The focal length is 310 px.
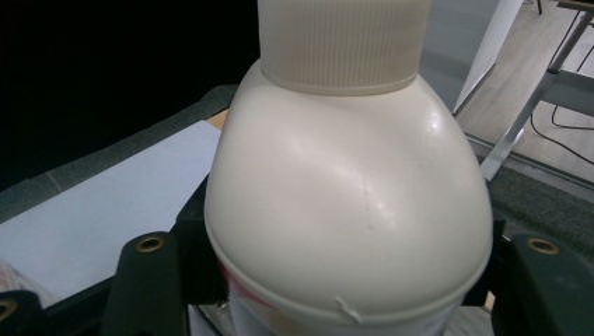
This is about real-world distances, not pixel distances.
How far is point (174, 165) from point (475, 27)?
4.514ft

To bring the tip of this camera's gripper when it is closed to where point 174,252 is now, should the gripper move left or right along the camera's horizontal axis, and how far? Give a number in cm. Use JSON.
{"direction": "left", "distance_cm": 3.6}

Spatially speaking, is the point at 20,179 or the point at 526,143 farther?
the point at 526,143

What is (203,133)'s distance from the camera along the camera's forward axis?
511 mm

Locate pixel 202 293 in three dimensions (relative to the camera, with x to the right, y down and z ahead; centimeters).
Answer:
(-2.4, 3.2, 7.8)

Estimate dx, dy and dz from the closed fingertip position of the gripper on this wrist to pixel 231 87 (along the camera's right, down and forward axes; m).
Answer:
(-0.378, -0.465, 1.627)

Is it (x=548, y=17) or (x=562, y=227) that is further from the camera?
(x=548, y=17)

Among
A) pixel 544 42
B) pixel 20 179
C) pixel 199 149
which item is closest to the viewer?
pixel 199 149

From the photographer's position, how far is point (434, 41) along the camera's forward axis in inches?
54.67

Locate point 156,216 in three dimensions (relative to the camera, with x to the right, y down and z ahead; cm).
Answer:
(-18.0, 6.3, 39.0)

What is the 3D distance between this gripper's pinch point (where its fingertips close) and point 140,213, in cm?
35.4

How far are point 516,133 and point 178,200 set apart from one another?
1.54 meters

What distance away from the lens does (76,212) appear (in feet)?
1.29

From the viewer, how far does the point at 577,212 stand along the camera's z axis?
1.18m

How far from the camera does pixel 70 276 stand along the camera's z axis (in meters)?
0.33

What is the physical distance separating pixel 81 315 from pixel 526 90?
7.632ft

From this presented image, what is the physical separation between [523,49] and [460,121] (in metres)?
1.19

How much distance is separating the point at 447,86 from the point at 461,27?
0.28 meters

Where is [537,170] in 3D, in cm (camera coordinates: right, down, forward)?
(107.0, 1.1, 134.2)

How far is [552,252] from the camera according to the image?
0.218ft

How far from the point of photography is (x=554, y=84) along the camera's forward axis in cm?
122.6

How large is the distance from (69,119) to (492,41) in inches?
77.25

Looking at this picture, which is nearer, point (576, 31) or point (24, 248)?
point (24, 248)

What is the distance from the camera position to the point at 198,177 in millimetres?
440

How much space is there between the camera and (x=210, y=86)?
166.5 cm

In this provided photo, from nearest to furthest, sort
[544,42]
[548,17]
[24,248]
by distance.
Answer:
1. [24,248]
2. [544,42]
3. [548,17]

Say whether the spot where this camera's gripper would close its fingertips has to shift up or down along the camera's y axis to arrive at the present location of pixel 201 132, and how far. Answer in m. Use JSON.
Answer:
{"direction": "up", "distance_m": 0.066}
